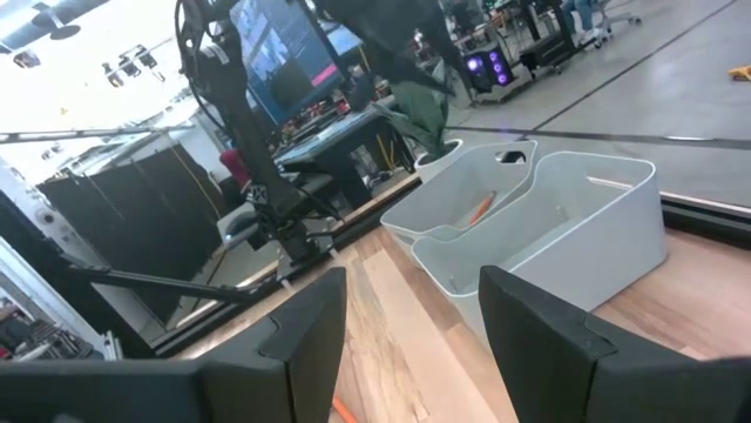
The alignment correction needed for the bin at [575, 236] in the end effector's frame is 13.7 centimeters right and 6.0 centimeters down.
